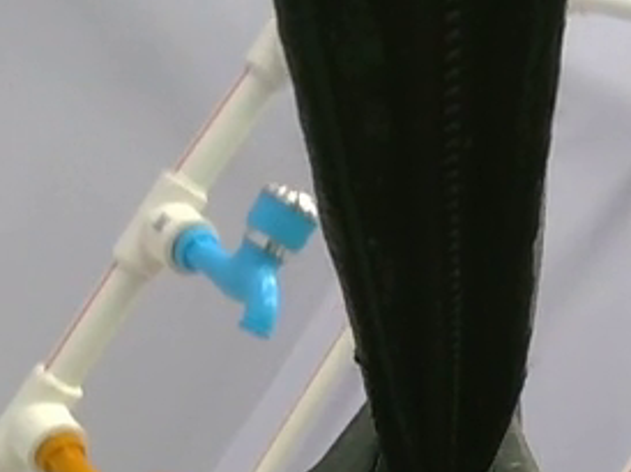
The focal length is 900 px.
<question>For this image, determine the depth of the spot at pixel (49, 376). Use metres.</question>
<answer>0.598 metres</answer>
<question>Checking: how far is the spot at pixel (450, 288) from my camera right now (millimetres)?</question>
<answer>92 millimetres</answer>
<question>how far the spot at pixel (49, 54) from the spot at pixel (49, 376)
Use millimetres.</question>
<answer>297 millimetres</answer>
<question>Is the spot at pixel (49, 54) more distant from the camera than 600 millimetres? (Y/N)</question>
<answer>Y</answer>
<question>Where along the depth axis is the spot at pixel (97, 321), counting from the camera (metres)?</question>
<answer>0.601 metres</answer>
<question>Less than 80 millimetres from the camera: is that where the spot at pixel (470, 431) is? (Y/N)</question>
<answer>N</answer>
